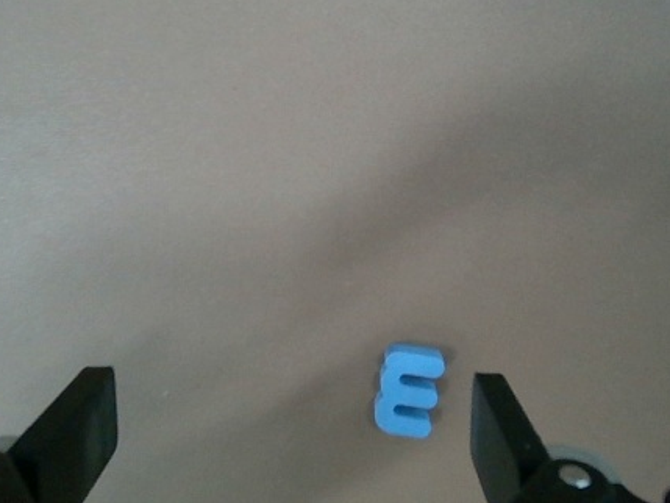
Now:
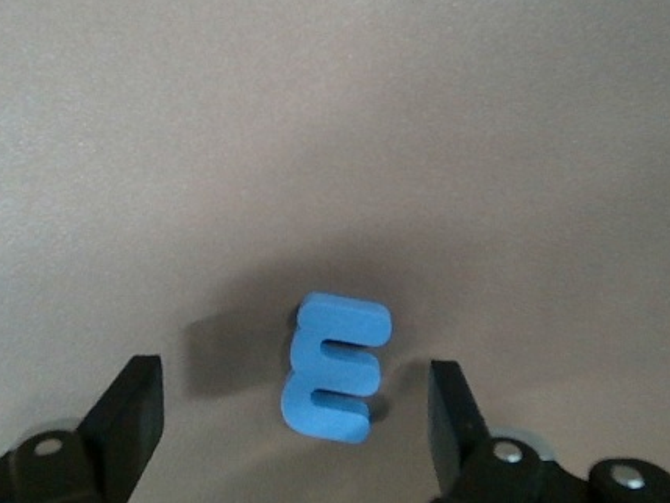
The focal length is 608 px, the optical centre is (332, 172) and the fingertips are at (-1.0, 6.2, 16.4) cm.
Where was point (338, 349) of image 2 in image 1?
[410, 380]
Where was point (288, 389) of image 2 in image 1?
[378, 405]
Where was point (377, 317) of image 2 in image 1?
[436, 360]
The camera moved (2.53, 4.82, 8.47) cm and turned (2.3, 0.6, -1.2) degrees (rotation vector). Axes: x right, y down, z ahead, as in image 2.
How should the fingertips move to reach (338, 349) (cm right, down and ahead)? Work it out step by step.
In image 1: (410, 380)
Lens distortion: small
Corrected for the turn = (410, 380) rotated by (-2.3, -0.6, 1.2) degrees = (400, 409)
Parallax in x = 400 − 338 = 62 px
Pixels from centre = 400 − 332 = 68 px
Depth = (focal length × move right − pixels from centre × move ahead) / parallax = (608 × 2.53 − 68 × 8.47) / 62 = (1538.24 − 575.96) / 62 = 962.28 / 62 = 15.5 cm
Right of the camera = (x − centre x) × depth / focal length = (338 − 332) × 15.5 / 608 = 0.2 cm
Down from the camera = (y − centre y) × depth / focal length = (349 − 172) × 15.5 / 608 = 4.5 cm
From the fingertips = (right, down, depth) − fingertips = (0.2, 4.5, 15.5) − (-1.0, 6.2, 16.4) = (1.2, -1.7, -0.9) cm
Between the fingers? maybe
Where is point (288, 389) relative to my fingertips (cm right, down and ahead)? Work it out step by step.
In image 1: (378, 405)
Lens distortion: small
Corrected for the turn = (378, 405) rotated by (-2.3, -0.6, 1.2) degrees = (367, 434)
Parallax in x = 367 − 288 = 79 px
Pixels from centre = 367 − 332 = 35 px
Depth = (focal length × move right − pixels from centre × move ahead) / parallax = (608 × 2.53 − 35 × 8.47) / 79 = (1538.24 − 296.45) / 79 = 1241.79 / 79 = 15.7 cm
Right of the camera = (x − centre x) × depth / focal length = (288 − 332) × 15.7 / 608 = -1.1 cm
Down from the camera = (y − centre y) × depth / focal length = (389 − 172) × 15.7 / 608 = 5.6 cm
From the fingertips = (right, down, depth) − fingertips = (-1.1, 5.6, 15.7) − (-1.0, 6.2, 16.4) = (-0.1, -0.6, -0.7) cm
Between the fingers? yes
